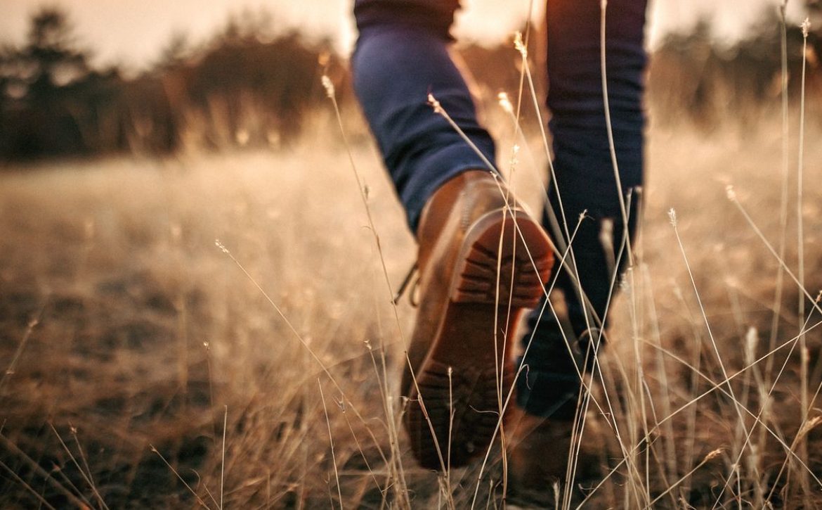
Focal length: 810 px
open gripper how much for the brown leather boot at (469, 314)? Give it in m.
0.091 m

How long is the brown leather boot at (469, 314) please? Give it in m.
0.276 m

